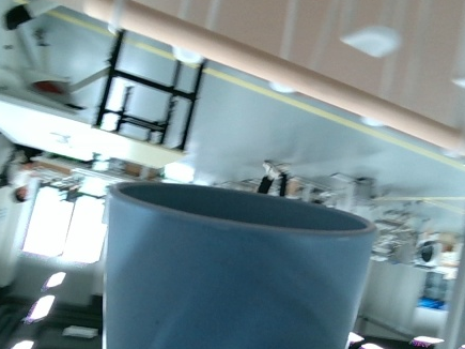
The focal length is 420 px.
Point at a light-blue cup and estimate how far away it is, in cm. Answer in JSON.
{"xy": [235, 287], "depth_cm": 9.7}
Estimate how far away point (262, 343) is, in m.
0.10
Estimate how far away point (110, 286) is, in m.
0.11
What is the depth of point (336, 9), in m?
0.45
